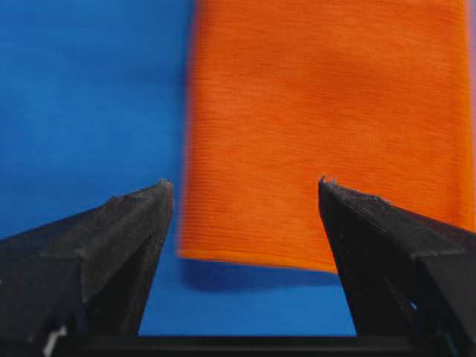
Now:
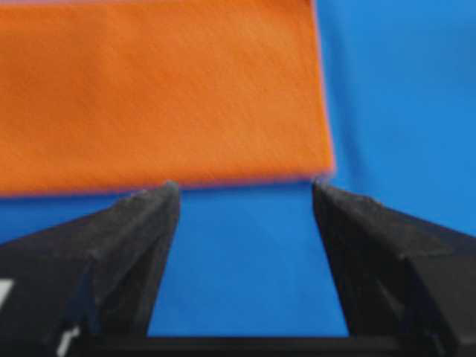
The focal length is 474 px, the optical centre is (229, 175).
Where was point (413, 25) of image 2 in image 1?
out of view
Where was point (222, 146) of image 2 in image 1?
hidden
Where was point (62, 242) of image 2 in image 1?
on the gripper
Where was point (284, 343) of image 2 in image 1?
on the gripper
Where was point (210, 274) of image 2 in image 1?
out of view
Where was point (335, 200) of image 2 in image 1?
on the gripper
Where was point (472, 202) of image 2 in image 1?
out of view
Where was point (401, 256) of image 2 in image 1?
on the gripper
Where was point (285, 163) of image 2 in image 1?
hidden
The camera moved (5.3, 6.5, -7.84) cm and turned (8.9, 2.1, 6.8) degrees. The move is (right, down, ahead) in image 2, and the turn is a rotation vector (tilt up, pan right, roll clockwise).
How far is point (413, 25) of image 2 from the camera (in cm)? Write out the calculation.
In image 1: out of view, so can't triangulate
Depth ~ 33.7 cm
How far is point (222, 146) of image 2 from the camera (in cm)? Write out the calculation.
In image 1: hidden, so can't triangulate
Depth ~ 29.6 cm
